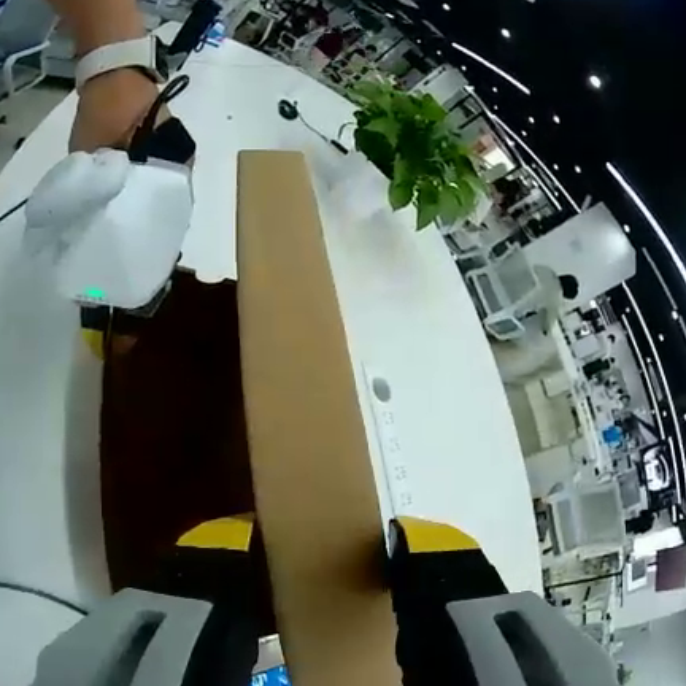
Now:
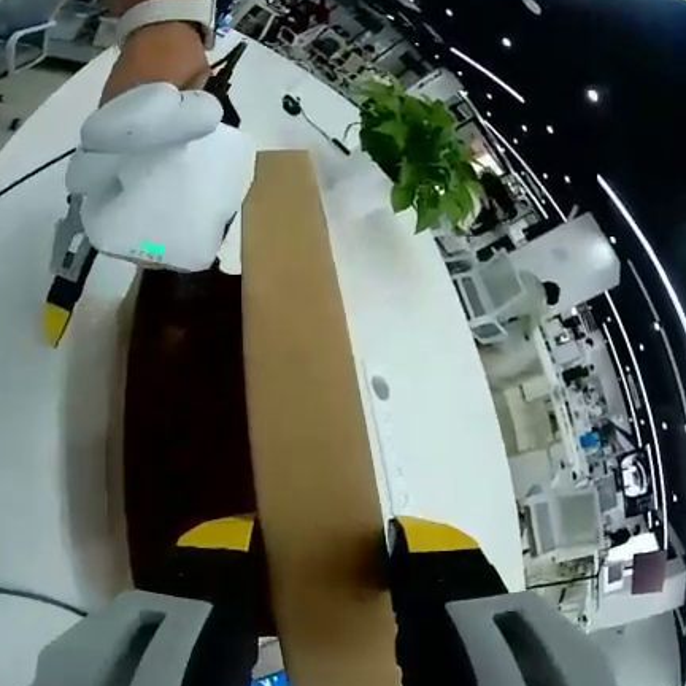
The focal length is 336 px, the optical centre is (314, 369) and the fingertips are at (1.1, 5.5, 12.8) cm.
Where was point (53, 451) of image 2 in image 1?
[58, 456]
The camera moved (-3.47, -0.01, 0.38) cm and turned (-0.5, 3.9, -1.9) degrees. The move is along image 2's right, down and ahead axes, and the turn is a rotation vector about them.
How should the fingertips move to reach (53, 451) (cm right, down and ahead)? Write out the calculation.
In image 1: (58, 456)
Lens distortion: too large to triangulate
Estimated depth ≈ 19.3 cm
Right of the camera ≈ -20.0 cm
Down from the camera ≈ 6.3 cm
Offset = (right, down, depth) − fingertips = (-20.0, 6.3, 19.3) − (1.1, 5.5, 12.8) = (-21.1, 0.8, 6.5) cm
Between the fingers? no
